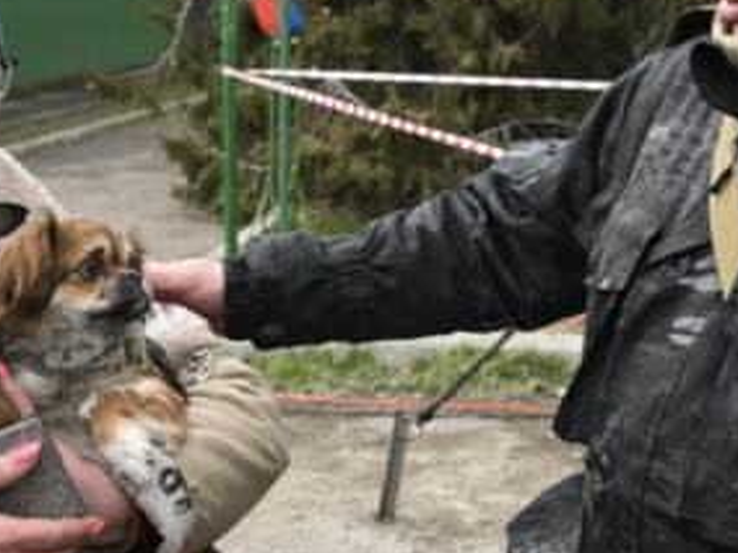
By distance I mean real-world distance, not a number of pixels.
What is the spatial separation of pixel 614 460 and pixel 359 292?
66 centimetres

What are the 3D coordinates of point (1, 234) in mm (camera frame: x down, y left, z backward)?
(-60, 531, -2177)

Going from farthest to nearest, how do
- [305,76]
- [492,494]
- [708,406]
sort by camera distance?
1. [305,76]
2. [492,494]
3. [708,406]

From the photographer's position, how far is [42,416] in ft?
7.39

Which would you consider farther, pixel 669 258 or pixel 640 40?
pixel 640 40

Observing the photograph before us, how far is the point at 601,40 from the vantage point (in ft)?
35.7

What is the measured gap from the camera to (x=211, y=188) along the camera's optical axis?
12023mm

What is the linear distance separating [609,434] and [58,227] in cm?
85

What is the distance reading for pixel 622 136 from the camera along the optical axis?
247 cm

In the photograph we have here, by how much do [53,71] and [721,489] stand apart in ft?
70.8

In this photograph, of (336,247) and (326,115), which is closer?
(336,247)

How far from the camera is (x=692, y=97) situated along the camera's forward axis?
91.9 inches

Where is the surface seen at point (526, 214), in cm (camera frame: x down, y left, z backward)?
(-10, -26, -256)

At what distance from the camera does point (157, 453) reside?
2143 millimetres

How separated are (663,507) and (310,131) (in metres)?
9.14

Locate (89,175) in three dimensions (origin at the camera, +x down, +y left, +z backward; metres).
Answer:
(-1.03, 2.86, -15.46)

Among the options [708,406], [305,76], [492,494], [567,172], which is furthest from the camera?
[305,76]

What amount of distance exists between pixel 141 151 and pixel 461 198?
14.9 m

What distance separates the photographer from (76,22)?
76.7 feet

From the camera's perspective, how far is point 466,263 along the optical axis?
259cm

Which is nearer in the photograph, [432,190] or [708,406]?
[708,406]

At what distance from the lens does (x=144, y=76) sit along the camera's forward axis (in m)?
12.4

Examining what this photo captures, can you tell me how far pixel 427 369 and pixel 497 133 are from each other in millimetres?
3153
